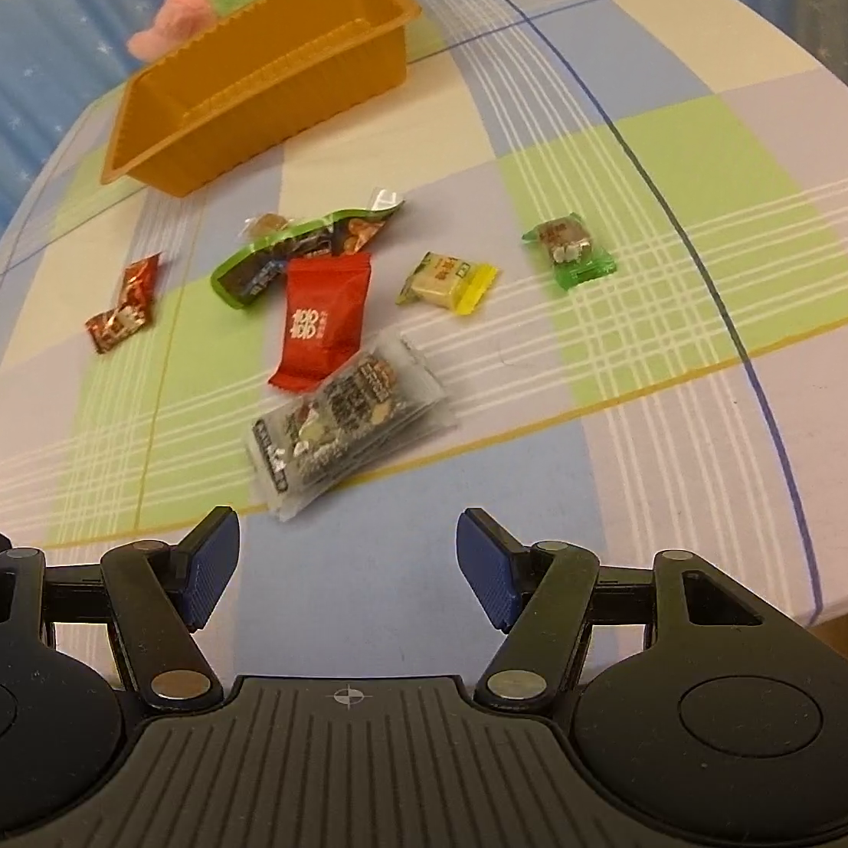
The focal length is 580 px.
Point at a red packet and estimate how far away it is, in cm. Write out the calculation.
Position in the image: (325, 289)
Opposite edges: (285, 315), (361, 327)
Span in the image = √((361 - 285)² + (327 - 315)²) = 77 px
Physical span ≈ 3.6 cm
Depth = focal length × physical span / span in the image = 580 × 3.6 / 77 = 27.1 cm
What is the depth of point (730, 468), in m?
0.170
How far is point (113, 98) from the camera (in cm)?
77.4
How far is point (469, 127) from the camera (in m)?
0.338
